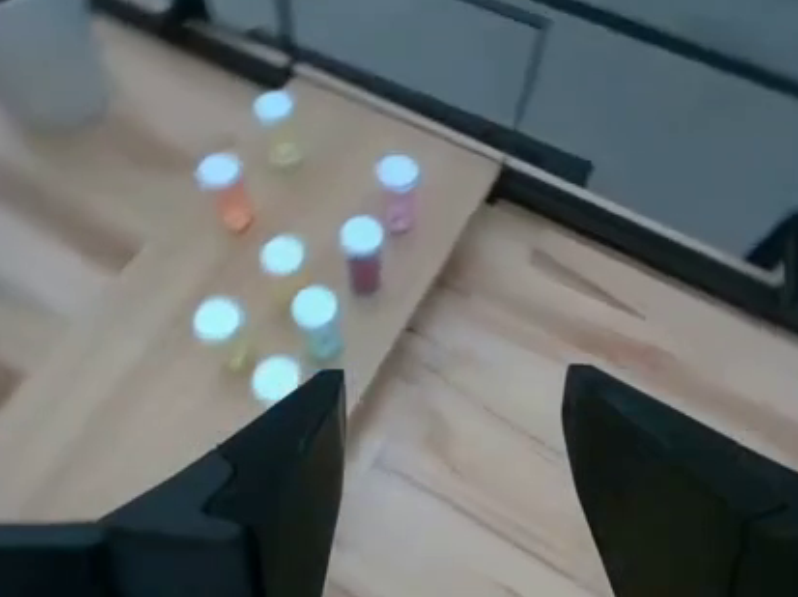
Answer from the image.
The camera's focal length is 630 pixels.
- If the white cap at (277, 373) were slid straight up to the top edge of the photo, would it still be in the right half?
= no
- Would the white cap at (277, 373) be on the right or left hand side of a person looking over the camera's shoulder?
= left
